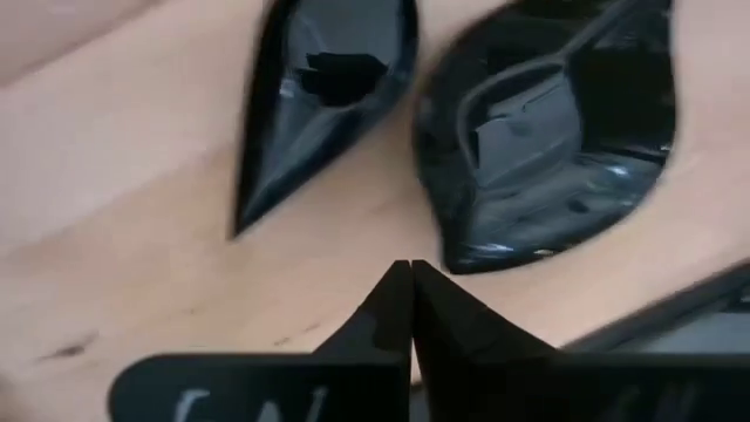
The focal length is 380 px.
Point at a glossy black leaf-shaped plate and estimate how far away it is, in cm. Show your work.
Position in the image: (545, 122)
Endpoints: (415, 140), (674, 128)
Apparent span = √((674 - 415)² + (140 - 128)²) = 259 px
Physical span ≈ 8.5 cm
Distance from the camera = focal length × physical span / apparent span = 380 × 8.5 / 259 = 12.5 cm
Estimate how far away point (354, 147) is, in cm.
13.9
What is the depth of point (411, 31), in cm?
12.3
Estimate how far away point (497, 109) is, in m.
0.115
